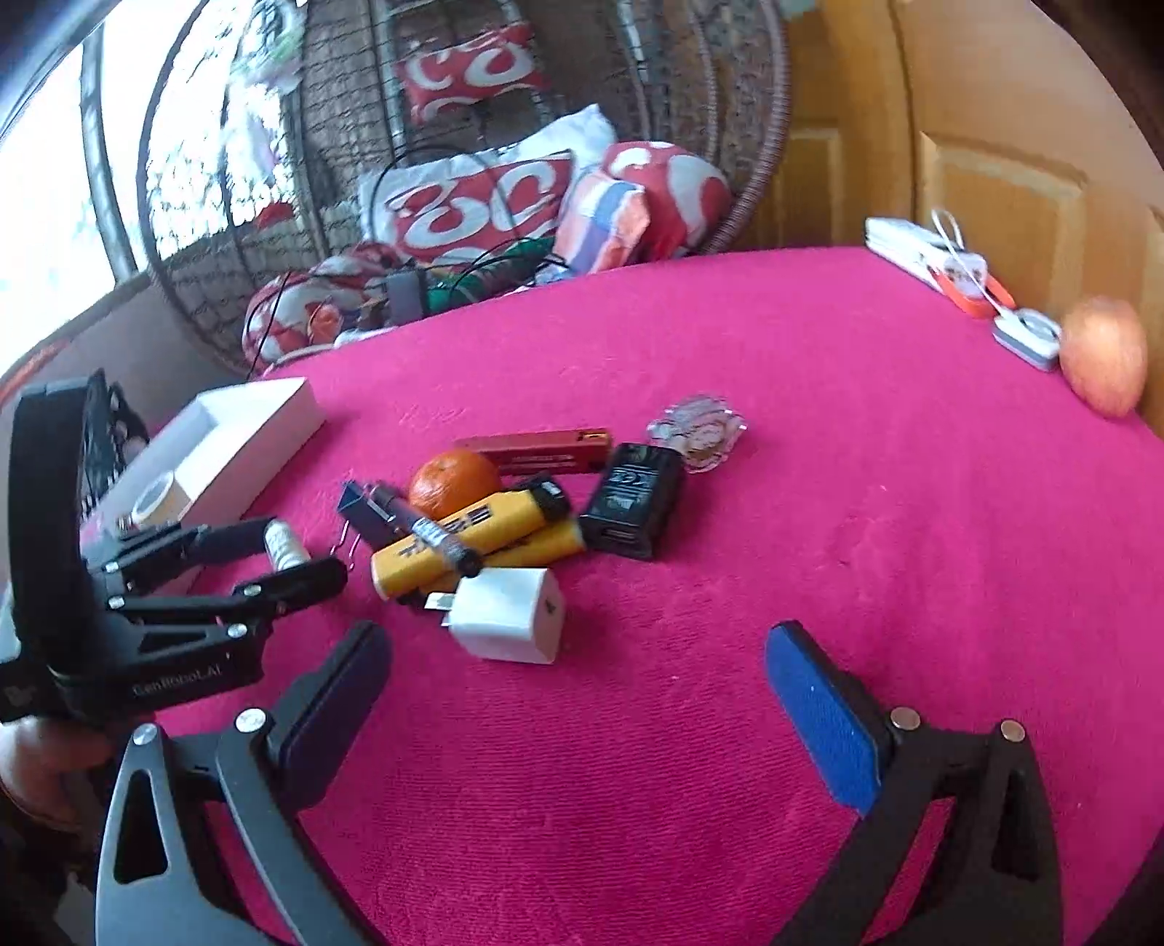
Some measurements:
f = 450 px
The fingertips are two centimetres off the work surface.
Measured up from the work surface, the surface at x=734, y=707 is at zero centimetres.
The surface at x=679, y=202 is six centimetres above the work surface.
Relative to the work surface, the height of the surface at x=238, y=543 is three centimetres.
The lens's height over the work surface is fourteen centimetres.
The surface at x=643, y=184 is nine centimetres above the work surface.
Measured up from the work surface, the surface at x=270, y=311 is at eight centimetres.
